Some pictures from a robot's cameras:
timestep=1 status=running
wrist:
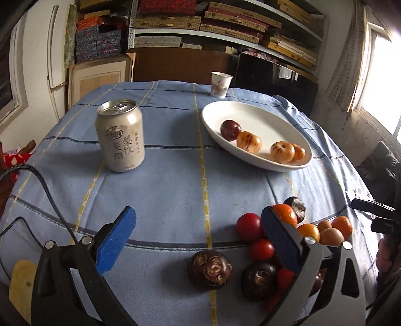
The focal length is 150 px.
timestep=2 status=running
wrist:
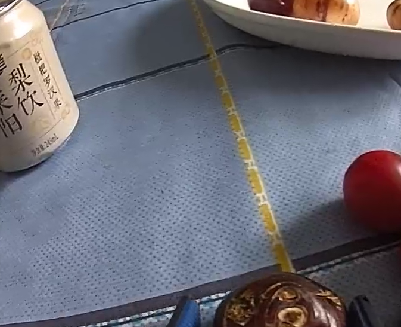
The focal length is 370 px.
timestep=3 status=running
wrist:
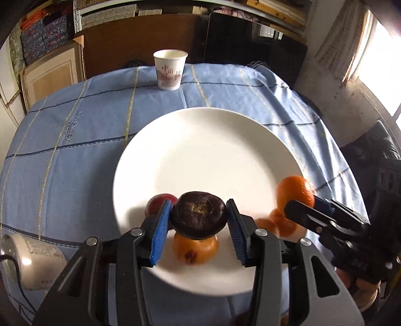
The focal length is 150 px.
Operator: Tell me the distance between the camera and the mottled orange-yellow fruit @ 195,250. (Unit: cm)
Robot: 12 cm
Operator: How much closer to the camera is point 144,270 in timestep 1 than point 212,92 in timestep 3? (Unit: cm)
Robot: 22 cm
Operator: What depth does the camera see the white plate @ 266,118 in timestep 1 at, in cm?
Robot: 39 cm
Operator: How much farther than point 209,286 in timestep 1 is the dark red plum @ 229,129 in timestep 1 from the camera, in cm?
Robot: 16 cm
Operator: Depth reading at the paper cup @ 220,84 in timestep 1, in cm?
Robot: 46 cm
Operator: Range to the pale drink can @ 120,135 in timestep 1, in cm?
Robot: 16 cm
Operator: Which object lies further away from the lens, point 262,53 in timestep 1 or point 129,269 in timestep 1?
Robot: point 262,53 in timestep 1
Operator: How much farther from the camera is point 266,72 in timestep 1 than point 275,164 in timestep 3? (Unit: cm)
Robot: 85 cm
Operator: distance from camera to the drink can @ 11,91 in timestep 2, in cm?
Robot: 17 cm
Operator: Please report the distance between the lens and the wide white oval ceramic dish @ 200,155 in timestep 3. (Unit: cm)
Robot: 22 cm
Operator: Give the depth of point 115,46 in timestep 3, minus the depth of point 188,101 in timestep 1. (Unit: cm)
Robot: 26 cm
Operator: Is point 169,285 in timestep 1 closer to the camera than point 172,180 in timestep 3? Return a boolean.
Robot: true
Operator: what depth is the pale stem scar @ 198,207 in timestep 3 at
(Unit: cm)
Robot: 11 cm
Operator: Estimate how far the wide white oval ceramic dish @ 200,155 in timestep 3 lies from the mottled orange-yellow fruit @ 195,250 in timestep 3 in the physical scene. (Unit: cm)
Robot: 14 cm
